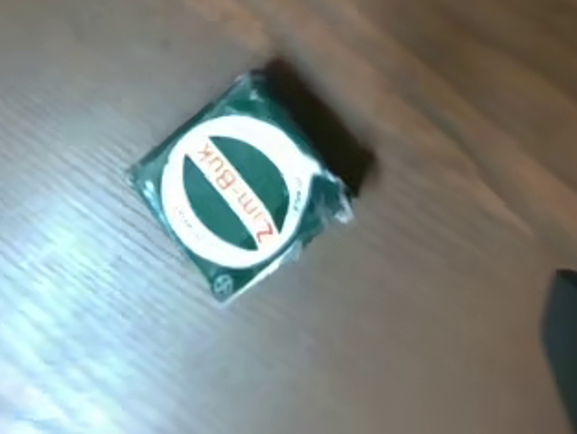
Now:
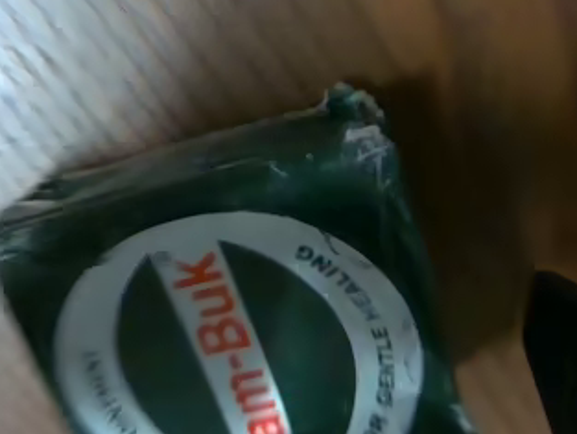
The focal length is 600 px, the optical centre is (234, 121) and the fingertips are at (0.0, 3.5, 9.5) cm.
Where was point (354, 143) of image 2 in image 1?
[239, 80]
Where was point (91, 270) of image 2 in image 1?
[165, 168]
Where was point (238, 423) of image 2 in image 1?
[248, 218]
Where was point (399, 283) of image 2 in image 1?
[278, 126]
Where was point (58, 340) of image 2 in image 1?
[164, 206]
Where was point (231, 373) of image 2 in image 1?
[236, 197]
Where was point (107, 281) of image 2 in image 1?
[174, 171]
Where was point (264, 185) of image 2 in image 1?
[215, 107]
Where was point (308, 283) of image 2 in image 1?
[246, 142]
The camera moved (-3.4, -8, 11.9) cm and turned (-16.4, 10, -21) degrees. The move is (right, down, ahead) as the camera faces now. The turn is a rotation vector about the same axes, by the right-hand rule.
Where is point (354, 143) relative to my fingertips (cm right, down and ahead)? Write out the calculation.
Same point in image 1: (239, 80)
Lens distortion: small
Without the rotation = (239, 80) rotated by (16.4, -10, 21) degrees = (181, -114)
Shift in y = -114 − 143 = -257 px
Pixels from centre = -114 − 121 = -235 px
Depth = (focal length × move down − pixels from centre × move ahead) / shift = (600 × (-8) − (-235) × 11.9) / (-257) = (-4800 − (-2796.5)) / (-257) = -2003.5 / (-257) = 7.8 cm
Right of the camera = (x − centre x) × depth / focal length = (354 − 234) × 7.8 / 600 = 1.6 cm
Down from the camera = (y − centre y) × depth / focal length = (143 − 121) × 7.8 / 600 = 0.3 cm
From the fingertips = (right, down, depth) − fingertips = (1.6, 0.3, 7.8) − (0.0, 3.5, 9.5) = (1.6, -3.2, -1.7) cm
Between the fingers? no
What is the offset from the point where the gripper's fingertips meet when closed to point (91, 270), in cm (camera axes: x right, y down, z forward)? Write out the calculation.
Same point in image 1: (165, 168)
Lens distortion: small
Without the rotation = (165, 168) rotated by (16.4, -10, 21) degrees = (73, -54)
Shift in y = -54 − 270 = -324 px
Pixels from centre = -54 − 121 = -175 px
Depth = (focal length × move down − pixels from centre × move ahead) / shift = (600 × (-8) − (-175) × 11.9) / (-324) = (-4800 − (-2082.5)) / (-324) = -2717.5 / (-324) = 8.4 cm
Right of the camera = (x − centre x) × depth / focal length = (91 − 234) × 8.4 / 600 = -2.0 cm
Down from the camera = (y − centre y) × depth / focal length = (270 − 121) × 8.4 / 600 = 2.1 cm
From the fingertips = (right, down, depth) − fingertips = (-2.0, 2.1, 8.4) − (0.0, 3.5, 9.5) = (-2.0, -1.4, -1.1) cm
Between the fingers? maybe
